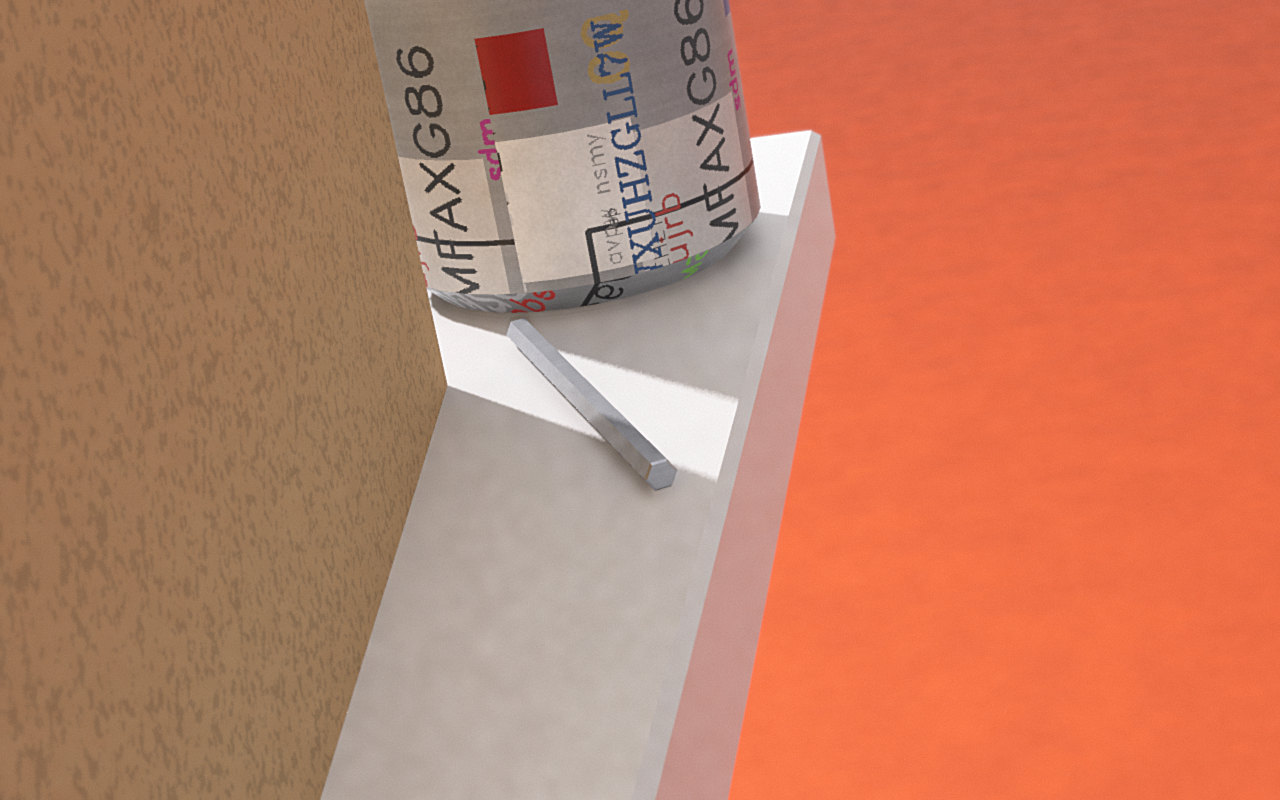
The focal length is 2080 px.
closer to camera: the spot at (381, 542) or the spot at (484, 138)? spot at (381, 542)
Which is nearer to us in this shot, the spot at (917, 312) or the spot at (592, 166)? spot at (592, 166)
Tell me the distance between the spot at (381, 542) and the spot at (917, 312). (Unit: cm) 199.1
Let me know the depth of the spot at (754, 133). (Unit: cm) 313.5
